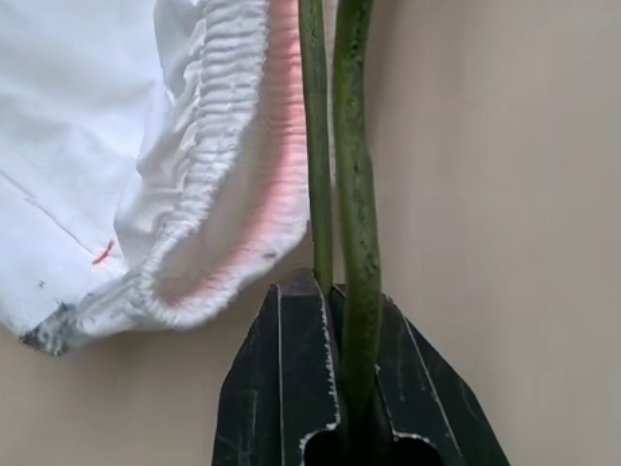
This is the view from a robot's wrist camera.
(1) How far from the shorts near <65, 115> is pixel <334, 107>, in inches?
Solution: My estimate is 6.2 inches.
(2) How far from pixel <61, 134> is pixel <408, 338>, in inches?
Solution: My estimate is 6.4 inches.
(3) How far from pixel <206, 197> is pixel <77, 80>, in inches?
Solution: My estimate is 4.7 inches.
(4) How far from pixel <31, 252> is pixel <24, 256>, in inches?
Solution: My estimate is 0.1 inches.
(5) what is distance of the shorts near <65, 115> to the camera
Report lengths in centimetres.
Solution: I'd estimate 19.0 centimetres.
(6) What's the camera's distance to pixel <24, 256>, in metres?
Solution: 0.164 metres or so.
